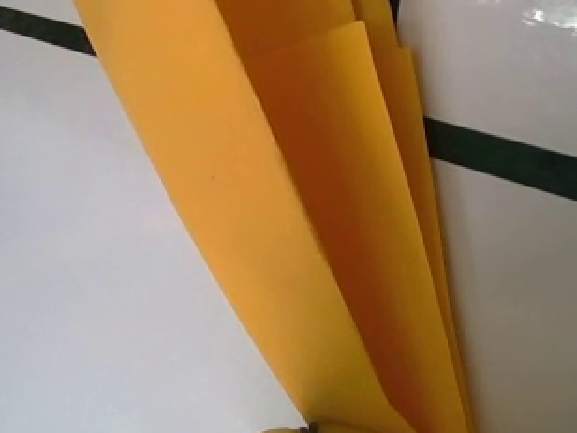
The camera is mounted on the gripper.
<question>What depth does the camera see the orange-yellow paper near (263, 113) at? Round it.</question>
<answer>8 centimeters</answer>
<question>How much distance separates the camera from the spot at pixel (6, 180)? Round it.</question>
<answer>14 centimeters</answer>
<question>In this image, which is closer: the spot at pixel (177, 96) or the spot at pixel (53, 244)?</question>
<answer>The spot at pixel (177, 96)</answer>
